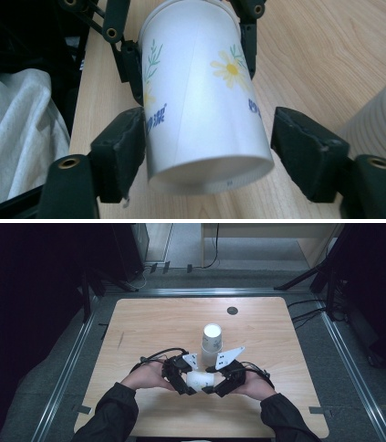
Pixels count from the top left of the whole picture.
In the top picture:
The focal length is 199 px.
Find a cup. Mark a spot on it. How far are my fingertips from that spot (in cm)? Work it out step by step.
Where the fingertips would meet: at (208, 120), depth ≈ 11.2 cm
Cup: at (200, 105), depth ≈ 7.9 cm
Ahead = object depth − fingertip depth = 7.9 − 11.2 = -3.3 cm
Right of the fingertips ≈ -0.6 cm
Down from the fingertips ≈ -0.8 cm
Total distance = √(ahead² + right² + down²) = √((-3.3)² + (-0.6)² + (-0.8)²) = 3.4 cm
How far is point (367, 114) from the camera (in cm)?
12.3
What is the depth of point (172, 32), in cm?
9.8
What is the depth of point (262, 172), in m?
0.089
